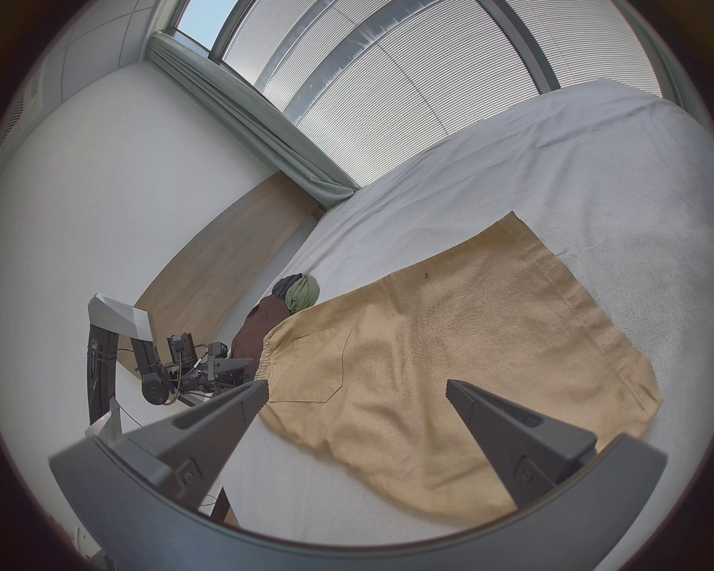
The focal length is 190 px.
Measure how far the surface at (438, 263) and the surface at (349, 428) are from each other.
0.215 metres

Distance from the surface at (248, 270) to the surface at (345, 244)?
0.651 metres

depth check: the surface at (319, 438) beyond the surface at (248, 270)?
no

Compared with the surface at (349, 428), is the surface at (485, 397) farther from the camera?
no

